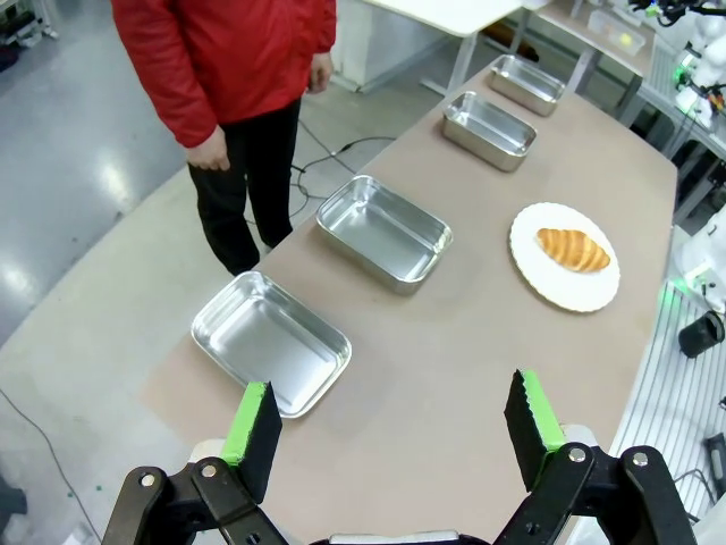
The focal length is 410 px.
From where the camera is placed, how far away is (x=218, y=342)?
52.9 cm

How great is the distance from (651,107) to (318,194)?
2133 mm

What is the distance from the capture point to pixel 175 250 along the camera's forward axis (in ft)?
5.340

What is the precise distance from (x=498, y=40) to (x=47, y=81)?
3.589 m

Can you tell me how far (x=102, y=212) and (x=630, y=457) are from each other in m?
2.109

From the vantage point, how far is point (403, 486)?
1.538 ft

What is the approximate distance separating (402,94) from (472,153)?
1709 millimetres

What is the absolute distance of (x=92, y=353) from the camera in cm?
136.1

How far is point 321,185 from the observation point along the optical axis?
186.8 centimetres

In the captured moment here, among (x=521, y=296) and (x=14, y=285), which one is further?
(x=14, y=285)

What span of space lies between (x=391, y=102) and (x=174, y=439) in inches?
79.54

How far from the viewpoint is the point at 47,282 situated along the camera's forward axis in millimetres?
1473

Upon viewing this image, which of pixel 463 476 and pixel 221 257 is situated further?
pixel 221 257

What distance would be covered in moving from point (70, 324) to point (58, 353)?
0.453 ft

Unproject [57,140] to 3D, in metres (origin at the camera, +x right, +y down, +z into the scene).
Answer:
(-1.859, -0.840, 1.902)

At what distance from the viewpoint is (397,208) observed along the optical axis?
0.641 meters

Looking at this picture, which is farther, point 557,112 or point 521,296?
point 557,112

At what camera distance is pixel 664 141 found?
1.924m

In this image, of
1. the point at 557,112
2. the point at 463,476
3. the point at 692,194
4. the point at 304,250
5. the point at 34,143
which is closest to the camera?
the point at 463,476

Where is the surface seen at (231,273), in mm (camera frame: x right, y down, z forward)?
(-497, -22, 1500)

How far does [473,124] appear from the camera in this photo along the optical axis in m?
0.820

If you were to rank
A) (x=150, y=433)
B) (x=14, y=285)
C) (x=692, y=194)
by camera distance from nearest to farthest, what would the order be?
1. (x=150, y=433)
2. (x=14, y=285)
3. (x=692, y=194)

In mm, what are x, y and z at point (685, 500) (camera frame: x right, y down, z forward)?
(682, 468, 581)
